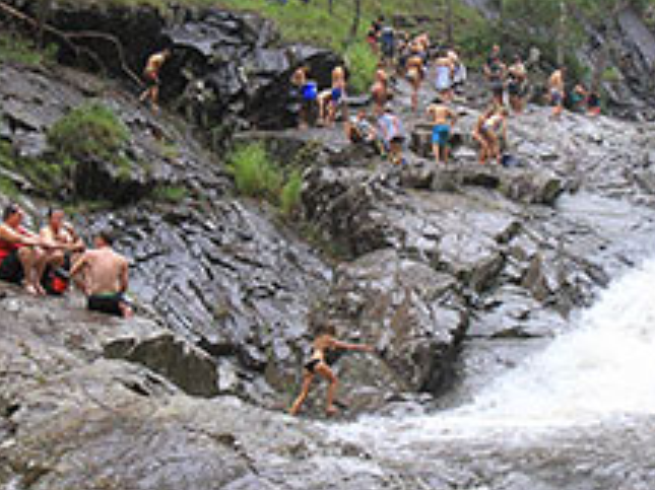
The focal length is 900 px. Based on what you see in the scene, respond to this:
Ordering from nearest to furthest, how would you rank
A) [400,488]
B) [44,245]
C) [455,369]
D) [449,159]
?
[400,488] < [44,245] < [455,369] < [449,159]

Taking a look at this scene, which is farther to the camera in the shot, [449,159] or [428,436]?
[449,159]

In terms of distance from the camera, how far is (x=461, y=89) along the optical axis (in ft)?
97.7

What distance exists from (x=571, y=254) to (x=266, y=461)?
14564 mm

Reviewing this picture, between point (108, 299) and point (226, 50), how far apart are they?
12.3 meters

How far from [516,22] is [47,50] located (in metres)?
22.4

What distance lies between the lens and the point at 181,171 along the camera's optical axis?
57.0 ft

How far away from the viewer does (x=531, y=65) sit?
3531cm

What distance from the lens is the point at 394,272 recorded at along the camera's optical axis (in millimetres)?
15648

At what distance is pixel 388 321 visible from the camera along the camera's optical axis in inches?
579

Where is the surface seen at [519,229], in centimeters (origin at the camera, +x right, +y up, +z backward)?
(388, 35, -1794)

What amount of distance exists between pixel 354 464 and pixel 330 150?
15096mm

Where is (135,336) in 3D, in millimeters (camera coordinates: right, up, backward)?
(-1939, -893, -9432)

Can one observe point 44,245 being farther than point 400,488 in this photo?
Yes

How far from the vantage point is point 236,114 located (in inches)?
816

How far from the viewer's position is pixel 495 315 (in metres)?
15.7

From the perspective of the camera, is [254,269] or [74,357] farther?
[254,269]

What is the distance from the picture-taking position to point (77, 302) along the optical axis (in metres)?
10.2

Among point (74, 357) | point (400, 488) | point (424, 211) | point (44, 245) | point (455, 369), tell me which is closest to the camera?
point (400, 488)

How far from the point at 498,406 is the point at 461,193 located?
6.83m

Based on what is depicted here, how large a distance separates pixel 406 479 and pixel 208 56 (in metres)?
17.2

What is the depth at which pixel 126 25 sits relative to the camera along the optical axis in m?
20.2

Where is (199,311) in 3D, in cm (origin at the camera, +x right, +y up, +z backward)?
(-197, -99, -1430)
